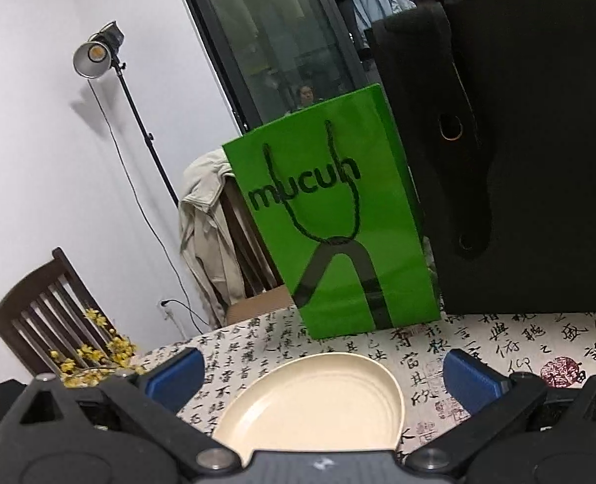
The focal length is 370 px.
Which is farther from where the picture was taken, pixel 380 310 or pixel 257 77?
pixel 257 77

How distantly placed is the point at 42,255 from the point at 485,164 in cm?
134.3

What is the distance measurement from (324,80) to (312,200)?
1631 millimetres

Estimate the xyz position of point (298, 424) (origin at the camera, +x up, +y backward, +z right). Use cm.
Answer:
(-19.2, -35.4, -0.2)

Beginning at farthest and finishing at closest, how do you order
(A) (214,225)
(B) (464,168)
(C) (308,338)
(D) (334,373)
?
(A) (214,225), (C) (308,338), (D) (334,373), (B) (464,168)

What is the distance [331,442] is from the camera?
1.030 feet

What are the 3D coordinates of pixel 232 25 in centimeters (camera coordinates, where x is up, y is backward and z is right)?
(115.8, -169.9, -36.9)

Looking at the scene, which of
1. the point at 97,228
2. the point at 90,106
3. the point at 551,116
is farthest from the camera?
the point at 90,106

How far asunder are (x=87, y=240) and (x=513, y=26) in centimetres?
155.0

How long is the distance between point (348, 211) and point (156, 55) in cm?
167.1

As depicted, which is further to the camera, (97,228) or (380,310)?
(97,228)

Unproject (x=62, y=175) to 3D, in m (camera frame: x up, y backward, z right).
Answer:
(0.291, -1.294, -0.992)

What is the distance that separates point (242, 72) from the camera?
178.6cm

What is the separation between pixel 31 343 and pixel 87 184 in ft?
2.67

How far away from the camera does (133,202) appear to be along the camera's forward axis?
1.71 m

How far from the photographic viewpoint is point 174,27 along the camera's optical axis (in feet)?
5.16

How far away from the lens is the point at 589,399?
0.191ft

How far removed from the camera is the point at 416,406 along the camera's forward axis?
0.31 metres

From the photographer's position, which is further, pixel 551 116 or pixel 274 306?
pixel 274 306

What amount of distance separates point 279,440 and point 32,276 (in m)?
1.07

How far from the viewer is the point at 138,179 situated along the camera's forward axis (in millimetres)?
1681

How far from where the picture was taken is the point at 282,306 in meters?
1.06

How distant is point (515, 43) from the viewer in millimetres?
234
